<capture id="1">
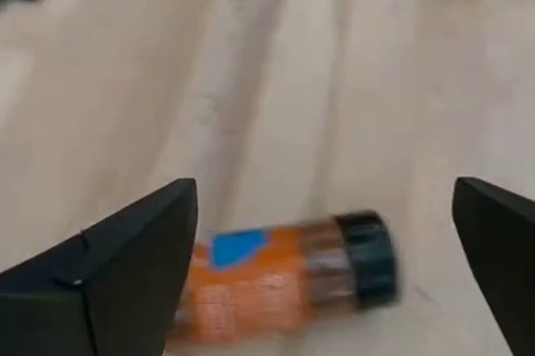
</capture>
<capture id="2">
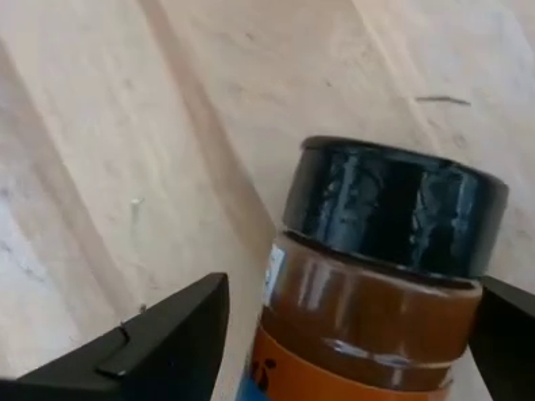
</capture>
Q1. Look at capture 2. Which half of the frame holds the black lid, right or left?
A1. right

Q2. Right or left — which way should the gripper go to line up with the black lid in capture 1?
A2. right

